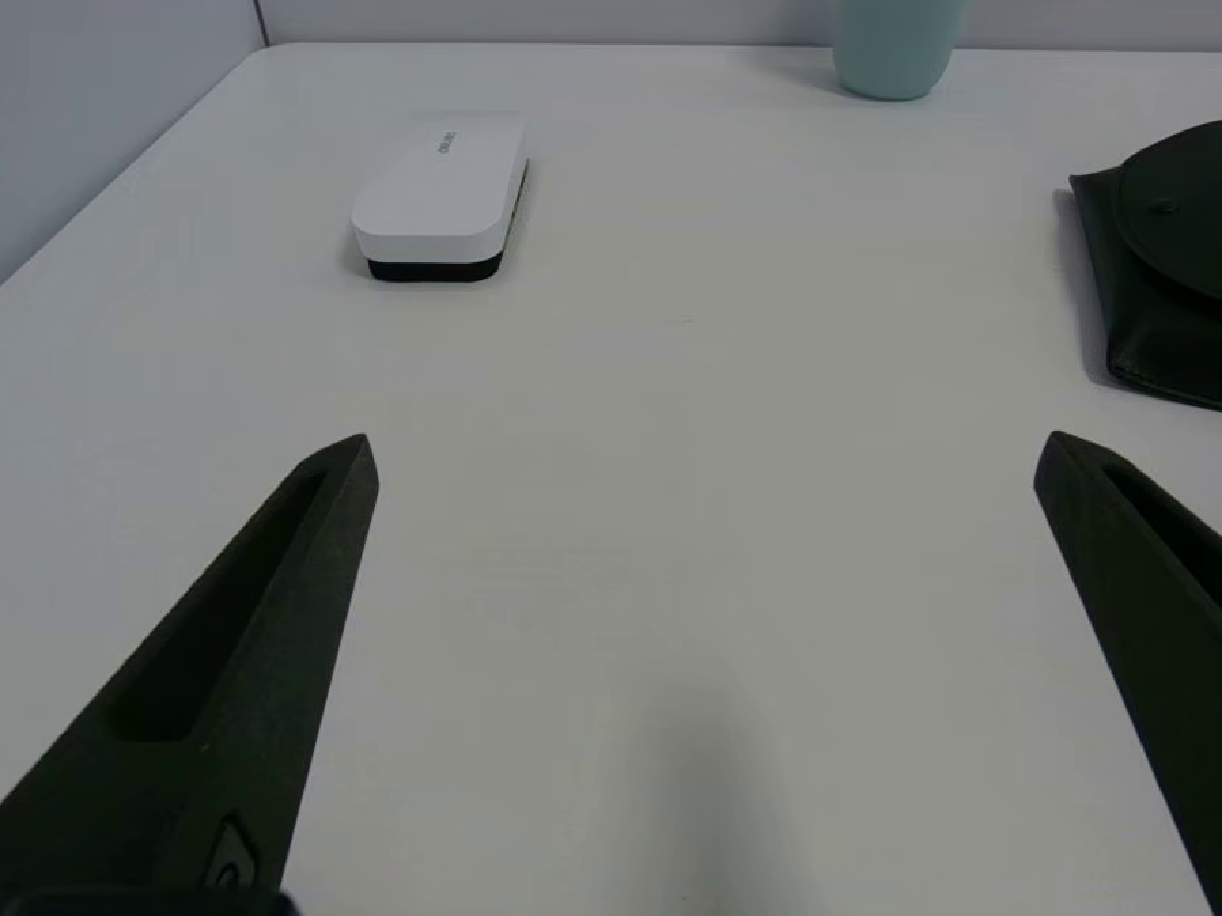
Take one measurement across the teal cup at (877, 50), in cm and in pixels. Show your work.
Actual span ≈ 6.5 cm
Edges: (833, 50), (950, 50)
Span in the image = 950 - 833 = 117 px
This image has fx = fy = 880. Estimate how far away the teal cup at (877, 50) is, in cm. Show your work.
Depth = focal length * actual span / span in the image = 880 * 6.5 / 117 = 48.9 cm
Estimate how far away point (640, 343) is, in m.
0.326
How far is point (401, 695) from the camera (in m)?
0.213
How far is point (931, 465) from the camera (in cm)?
27.5
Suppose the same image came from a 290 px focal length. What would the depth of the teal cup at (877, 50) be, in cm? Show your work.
Depth = focal length * actual span / span in the image = 290 * 6.5 / 117 = 16.1 cm
